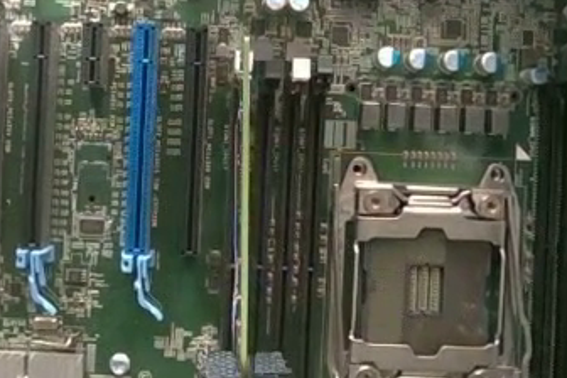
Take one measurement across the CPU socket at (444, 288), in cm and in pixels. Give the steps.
Real size: about 8.0 cm
Edge pixels: (327, 284), (521, 291)
Size in the image = sqrt((521 - 327)^2 + (291 - 284)^2) = 194 px
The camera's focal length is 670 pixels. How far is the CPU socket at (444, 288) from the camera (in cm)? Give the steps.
Depth = focal length * real size / size in the image = 670 * 8.0 / 194 = 27.6 cm
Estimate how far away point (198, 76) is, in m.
0.266
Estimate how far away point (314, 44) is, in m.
0.274
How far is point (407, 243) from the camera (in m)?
0.269
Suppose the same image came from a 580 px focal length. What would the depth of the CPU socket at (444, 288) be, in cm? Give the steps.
Depth = focal length * real size / size in the image = 580 * 8.0 / 194 = 23.9 cm
